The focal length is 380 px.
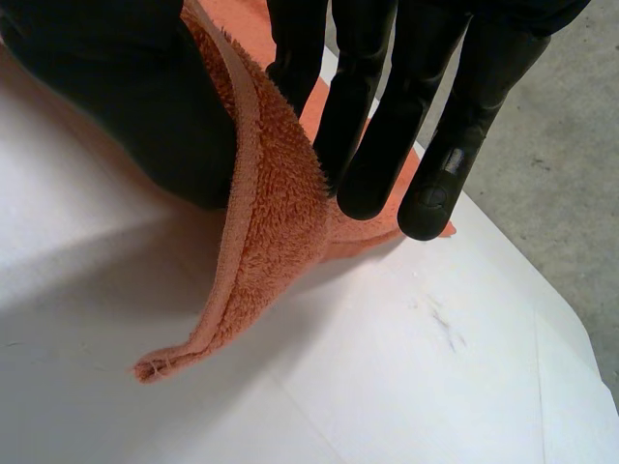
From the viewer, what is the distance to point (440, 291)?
1.056ft

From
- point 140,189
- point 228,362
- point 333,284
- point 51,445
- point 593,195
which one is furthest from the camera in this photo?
point 593,195

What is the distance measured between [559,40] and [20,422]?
661 mm

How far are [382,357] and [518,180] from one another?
1.580ft

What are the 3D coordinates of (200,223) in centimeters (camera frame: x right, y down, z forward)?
(-5.5, -0.3, 19.7)

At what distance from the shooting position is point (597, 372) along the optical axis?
46.3 cm

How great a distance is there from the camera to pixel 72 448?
0.363ft

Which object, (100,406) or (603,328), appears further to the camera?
(603,328)

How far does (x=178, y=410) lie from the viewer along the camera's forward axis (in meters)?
0.135

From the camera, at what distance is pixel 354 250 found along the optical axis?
10.60 inches

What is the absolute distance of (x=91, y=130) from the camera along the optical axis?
0.630 ft

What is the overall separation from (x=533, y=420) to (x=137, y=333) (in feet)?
0.964

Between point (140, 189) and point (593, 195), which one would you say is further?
point (593, 195)

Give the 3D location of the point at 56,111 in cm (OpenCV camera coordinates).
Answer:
(-12.3, -5.8, 18.6)

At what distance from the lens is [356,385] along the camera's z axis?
19.5cm

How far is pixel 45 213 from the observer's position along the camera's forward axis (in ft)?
0.494

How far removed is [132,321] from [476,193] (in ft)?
1.934

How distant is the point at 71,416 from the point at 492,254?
0.491m

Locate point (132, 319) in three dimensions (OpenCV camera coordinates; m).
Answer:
(-0.067, 0.035, 0.145)

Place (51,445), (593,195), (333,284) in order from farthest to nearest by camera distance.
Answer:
(593,195) > (333,284) > (51,445)

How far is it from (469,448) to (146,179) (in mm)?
234

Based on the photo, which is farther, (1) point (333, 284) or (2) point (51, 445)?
(1) point (333, 284)

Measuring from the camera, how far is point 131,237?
0.549 feet
